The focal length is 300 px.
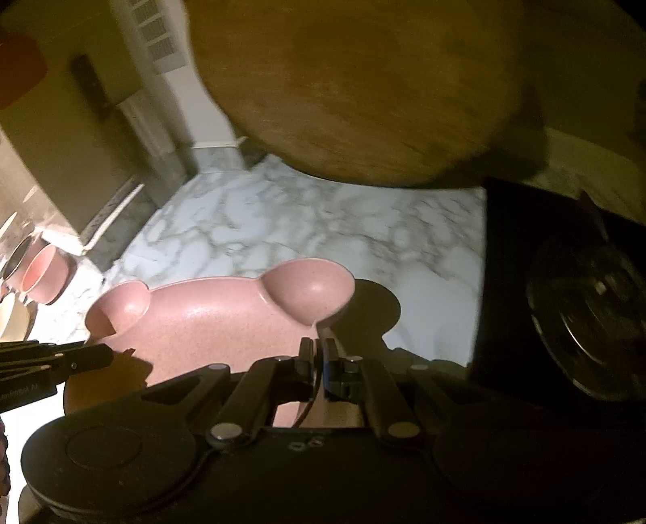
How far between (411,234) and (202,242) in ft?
0.861

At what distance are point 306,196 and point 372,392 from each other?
0.342m

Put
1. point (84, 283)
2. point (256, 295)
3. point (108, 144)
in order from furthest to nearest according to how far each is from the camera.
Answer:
1. point (84, 283)
2. point (108, 144)
3. point (256, 295)

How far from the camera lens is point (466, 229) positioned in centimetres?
30.9

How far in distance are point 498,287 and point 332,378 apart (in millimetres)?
230

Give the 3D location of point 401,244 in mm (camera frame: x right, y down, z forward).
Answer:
(92, -31, 314)

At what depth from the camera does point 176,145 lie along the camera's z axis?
453mm

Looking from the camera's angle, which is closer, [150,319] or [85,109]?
[150,319]

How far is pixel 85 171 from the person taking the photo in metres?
0.321

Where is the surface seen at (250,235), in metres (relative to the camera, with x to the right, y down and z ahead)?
(-0.083, -0.047, 0.366)

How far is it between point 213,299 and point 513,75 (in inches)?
12.52

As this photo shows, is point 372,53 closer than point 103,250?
Yes

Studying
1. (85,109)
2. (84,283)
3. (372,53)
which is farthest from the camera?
(84,283)

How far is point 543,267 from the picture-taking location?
24.2cm

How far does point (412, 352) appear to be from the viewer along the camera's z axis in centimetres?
24.2

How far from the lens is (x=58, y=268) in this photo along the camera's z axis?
0.380m

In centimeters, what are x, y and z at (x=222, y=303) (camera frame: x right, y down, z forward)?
(-6.5, 2.1, 20.0)

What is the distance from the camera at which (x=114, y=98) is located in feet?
1.015

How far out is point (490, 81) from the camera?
198 millimetres

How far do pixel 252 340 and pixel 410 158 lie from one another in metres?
0.263

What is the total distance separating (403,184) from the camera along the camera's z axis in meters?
0.356

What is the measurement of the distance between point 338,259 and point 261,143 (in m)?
0.202

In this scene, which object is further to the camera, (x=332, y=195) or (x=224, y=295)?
(x=332, y=195)
